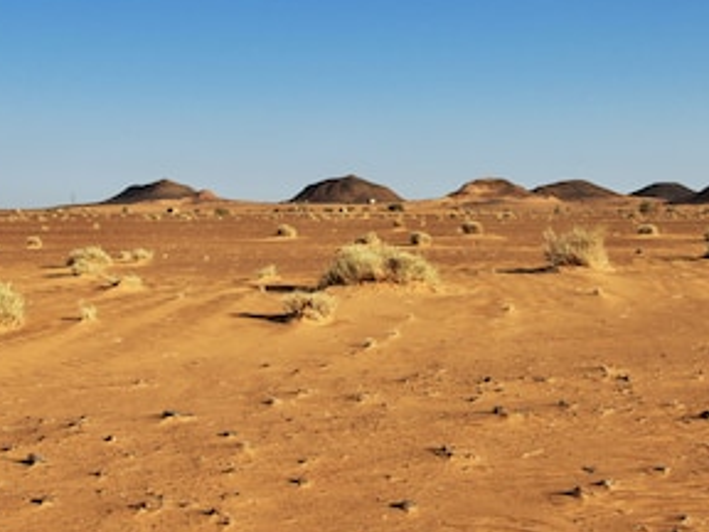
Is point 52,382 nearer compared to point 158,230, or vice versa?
point 52,382

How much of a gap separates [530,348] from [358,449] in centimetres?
441

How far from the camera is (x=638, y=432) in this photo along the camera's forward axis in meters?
7.10

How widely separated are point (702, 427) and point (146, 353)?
625cm

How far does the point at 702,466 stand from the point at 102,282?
527 inches

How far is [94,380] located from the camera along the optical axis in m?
9.72

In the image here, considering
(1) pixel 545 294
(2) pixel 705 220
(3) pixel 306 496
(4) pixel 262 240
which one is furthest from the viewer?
(2) pixel 705 220

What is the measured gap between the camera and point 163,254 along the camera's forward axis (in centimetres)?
2772

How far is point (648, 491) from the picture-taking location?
5.72m

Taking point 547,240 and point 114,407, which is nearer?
point 114,407

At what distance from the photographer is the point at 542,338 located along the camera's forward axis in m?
11.6

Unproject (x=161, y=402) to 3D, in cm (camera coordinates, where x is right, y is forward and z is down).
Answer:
(-164, 870, 117)

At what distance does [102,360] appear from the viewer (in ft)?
35.0

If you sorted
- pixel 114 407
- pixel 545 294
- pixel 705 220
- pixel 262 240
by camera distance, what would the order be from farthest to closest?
pixel 705 220 > pixel 262 240 > pixel 545 294 > pixel 114 407

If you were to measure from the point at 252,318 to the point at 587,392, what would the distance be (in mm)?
5763

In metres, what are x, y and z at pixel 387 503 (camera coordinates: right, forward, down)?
(0.20, 5.72, 1.37)

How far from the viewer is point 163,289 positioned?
16.7 metres

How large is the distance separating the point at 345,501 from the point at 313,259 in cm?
1922

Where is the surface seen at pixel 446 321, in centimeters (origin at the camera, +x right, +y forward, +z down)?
(124, 1292, 73)

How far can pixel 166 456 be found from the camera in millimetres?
6923

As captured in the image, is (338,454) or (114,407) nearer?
(338,454)

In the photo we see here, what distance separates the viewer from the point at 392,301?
14.6 m

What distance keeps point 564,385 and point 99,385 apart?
14.2ft
